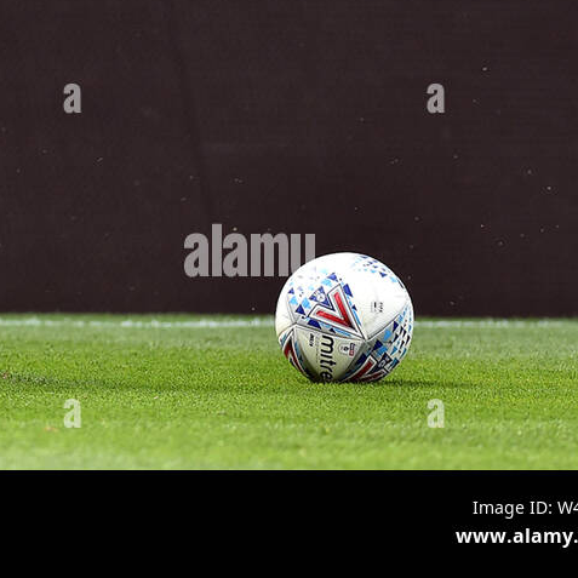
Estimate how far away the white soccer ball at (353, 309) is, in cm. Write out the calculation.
Endpoints: (274, 317), (414, 317)
Actual size ~ 31.9 cm
Apparent size = 414 - 274 = 140 px
Focal length ~ 3860 px
Depth = focal length * actual size / apparent size = 3860 * 31.9 / 140 = 879.5 cm
